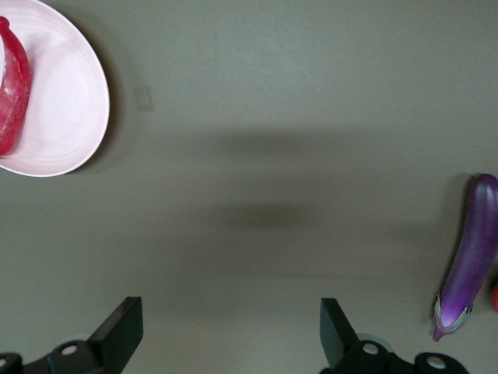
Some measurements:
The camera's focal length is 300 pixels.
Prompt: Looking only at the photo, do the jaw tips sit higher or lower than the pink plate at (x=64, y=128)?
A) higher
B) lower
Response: B)

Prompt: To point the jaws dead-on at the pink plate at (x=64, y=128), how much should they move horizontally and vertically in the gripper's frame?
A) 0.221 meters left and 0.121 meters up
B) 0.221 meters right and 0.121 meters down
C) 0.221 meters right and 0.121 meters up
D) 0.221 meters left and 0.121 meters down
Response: A)

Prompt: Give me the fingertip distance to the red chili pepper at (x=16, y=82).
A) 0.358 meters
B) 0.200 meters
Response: A)

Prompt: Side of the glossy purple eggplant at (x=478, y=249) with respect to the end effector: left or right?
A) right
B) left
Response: A)

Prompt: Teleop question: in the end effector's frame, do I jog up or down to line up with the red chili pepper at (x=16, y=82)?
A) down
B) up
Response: B)

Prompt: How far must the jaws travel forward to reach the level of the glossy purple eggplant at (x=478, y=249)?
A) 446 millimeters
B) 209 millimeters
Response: B)

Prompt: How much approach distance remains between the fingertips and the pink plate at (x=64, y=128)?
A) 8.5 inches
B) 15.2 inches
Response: A)

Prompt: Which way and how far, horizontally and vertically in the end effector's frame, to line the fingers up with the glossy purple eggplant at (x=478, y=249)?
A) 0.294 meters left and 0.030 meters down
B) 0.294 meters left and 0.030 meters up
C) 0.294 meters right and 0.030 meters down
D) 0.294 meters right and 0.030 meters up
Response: C)

